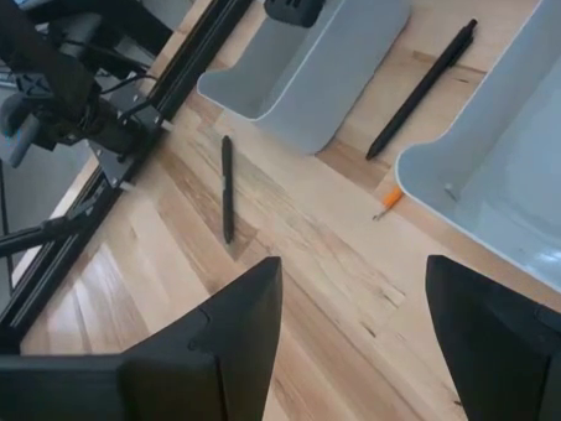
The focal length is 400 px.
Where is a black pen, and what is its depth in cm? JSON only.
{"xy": [461, 42], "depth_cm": 33.1}
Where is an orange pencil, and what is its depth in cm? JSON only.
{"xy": [393, 197], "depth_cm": 31.9}
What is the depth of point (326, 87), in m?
0.346
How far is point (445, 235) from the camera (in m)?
0.286
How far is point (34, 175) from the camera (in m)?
3.438
